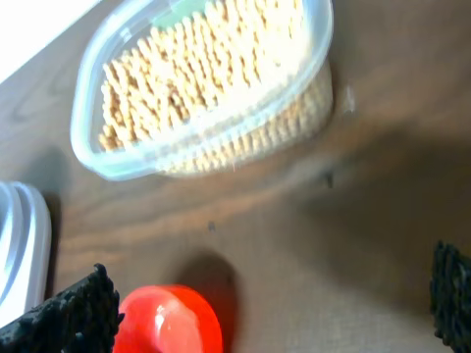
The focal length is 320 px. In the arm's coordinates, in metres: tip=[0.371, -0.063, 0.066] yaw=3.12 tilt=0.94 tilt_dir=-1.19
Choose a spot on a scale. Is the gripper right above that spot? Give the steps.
Scale: pixel (8, 292)
Spot straight below the gripper: (336, 300)
Gap right in the picture: about -0.271 m
Gap up in the picture: about 0.007 m
Picture right, in the arm's axes = (cos(yaw), sin(yaw)) = (cos(3.12), sin(3.12)) = (-1.000, 0.022)
Picture up, in the arm's axes = (-sin(yaw), cos(yaw)) = (-0.022, -1.000)
Move = gap right * picture right + gap up * picture up = -0.271 * (-1.000, 0.022) + 0.007 * (-0.022, -1.000) = (0.271, -0.013) m
Target = tip + move = (0.371, -0.063) + (0.271, -0.013) = (0.642, -0.076) m
Length of the move = sqrt(0.271^2 + (-0.013)^2) = 0.271 m
Lined up (within 0.02 m)? 0.271 >= 0.02, so no
